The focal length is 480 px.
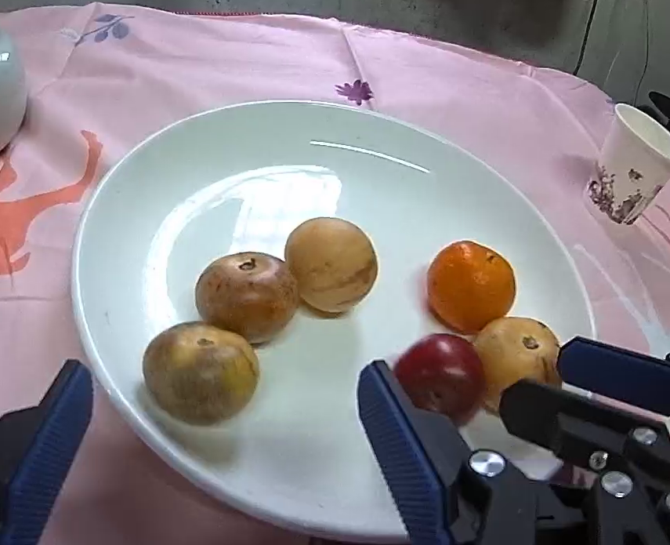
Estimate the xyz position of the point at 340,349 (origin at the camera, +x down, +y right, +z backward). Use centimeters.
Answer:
(3.4, 0.3, -21.3)

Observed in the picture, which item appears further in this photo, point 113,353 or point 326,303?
point 326,303

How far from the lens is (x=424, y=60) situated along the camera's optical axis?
17.65 inches

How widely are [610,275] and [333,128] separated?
22.4 cm

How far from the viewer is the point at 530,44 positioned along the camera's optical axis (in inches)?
38.12

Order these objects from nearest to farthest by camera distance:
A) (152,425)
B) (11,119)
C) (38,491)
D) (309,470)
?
(38,491), (152,425), (309,470), (11,119)

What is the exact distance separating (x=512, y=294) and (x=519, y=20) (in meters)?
0.953

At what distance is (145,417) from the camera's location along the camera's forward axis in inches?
5.45

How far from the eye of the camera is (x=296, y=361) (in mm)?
202

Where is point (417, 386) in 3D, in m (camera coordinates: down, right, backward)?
(0.043, 0.032, -0.177)

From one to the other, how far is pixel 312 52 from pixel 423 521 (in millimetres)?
403

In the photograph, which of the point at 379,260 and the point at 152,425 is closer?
the point at 152,425

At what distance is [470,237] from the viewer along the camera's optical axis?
28.4 centimetres

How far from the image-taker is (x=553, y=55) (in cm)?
99.2

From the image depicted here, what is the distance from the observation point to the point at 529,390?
0.437ft

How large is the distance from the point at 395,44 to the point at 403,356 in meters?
0.382

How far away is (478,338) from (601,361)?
6.0 centimetres

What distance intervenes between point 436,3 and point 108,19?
2.433 feet

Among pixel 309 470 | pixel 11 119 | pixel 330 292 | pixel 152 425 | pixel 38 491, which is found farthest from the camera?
pixel 11 119

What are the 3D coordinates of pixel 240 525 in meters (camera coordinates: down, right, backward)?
(0.090, -0.029, -0.152)

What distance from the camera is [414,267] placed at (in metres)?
0.258

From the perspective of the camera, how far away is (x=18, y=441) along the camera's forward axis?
0.238 ft

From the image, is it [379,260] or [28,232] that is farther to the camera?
[379,260]
